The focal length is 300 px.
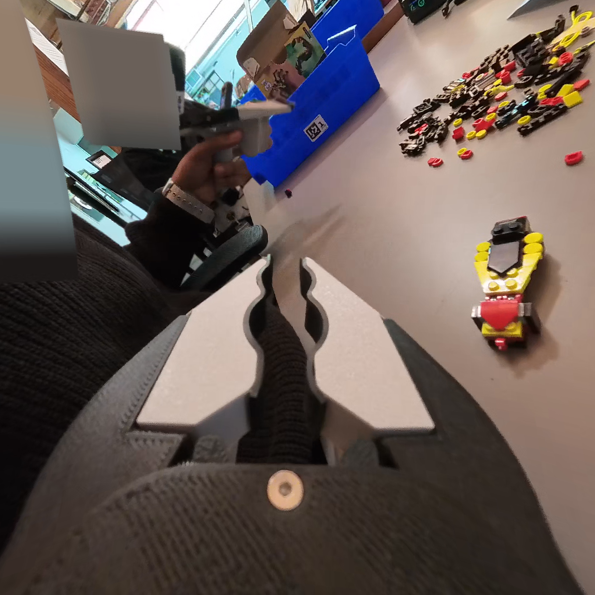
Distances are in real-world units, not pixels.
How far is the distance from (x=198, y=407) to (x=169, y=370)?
0.015 meters

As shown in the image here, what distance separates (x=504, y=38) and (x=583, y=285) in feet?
1.175

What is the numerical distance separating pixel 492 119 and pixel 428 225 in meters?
0.115

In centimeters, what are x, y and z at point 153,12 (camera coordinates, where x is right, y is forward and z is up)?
(-240.5, 462.4, 473.3)

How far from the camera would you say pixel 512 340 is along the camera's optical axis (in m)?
0.154

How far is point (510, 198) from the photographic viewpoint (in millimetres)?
210

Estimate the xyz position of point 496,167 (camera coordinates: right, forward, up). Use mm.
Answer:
(155, 235, 103)

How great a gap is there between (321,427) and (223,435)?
25 millimetres

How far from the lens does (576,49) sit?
241 mm

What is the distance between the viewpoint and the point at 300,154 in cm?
58.0

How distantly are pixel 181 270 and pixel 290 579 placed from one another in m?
0.439

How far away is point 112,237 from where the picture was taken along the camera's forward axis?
2.890m

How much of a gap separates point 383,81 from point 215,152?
0.381 metres

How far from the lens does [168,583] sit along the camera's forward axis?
0.042m

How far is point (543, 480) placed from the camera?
12.5cm

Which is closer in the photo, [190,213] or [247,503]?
[247,503]

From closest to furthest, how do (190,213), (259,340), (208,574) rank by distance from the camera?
1. (208,574)
2. (259,340)
3. (190,213)

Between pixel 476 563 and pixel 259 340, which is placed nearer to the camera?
pixel 476 563

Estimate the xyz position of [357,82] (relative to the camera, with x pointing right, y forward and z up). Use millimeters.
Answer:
(105, 514, 384)

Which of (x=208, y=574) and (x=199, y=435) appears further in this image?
(x=199, y=435)

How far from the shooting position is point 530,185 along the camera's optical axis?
20.5cm

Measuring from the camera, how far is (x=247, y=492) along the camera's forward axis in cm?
5.1

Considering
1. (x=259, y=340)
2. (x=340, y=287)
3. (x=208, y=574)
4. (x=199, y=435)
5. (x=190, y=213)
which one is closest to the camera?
(x=208, y=574)
